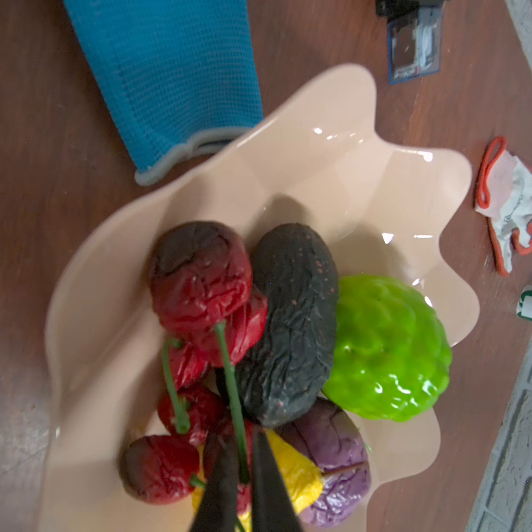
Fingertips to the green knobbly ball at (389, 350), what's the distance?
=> 88 mm
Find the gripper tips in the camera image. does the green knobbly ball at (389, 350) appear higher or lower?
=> higher
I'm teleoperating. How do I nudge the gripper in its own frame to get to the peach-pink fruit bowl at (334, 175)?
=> 44 mm to the right, 64 mm up, 85 mm forward
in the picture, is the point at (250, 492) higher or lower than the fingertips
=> lower
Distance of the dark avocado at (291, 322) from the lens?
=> 125 mm
